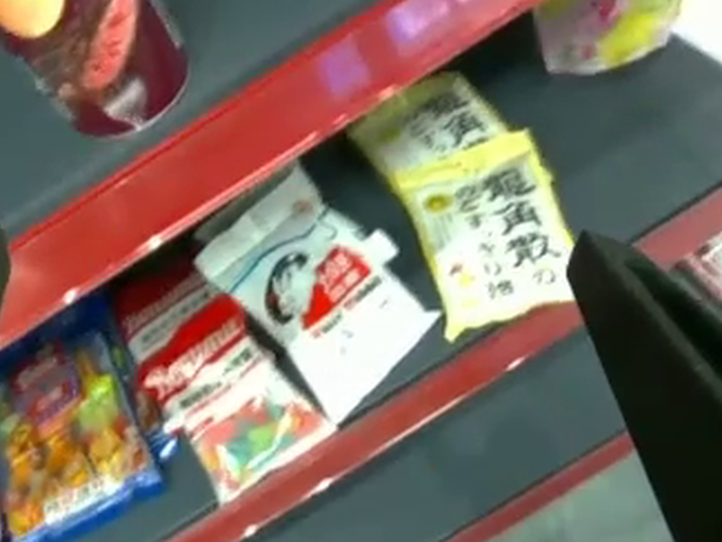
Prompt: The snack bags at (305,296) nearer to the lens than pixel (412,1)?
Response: no

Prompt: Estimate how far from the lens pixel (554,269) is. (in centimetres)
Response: The estimated depth of pixel (554,269) from the camera is 68.6 centimetres.

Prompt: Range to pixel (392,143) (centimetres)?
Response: From where the picture was taken, pixel (392,143) is about 79.3 centimetres away.

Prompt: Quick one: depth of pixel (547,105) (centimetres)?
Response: Seen from the camera, pixel (547,105) lies at a depth of 80.0 centimetres.

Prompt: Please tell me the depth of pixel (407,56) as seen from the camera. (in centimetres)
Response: Pixel (407,56) appears at a camera distance of 34.6 centimetres.

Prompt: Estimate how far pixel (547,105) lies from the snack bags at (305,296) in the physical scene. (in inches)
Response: Pixel (547,105) lies at a distance from the snack bags at (305,296) of about 12.8 inches.

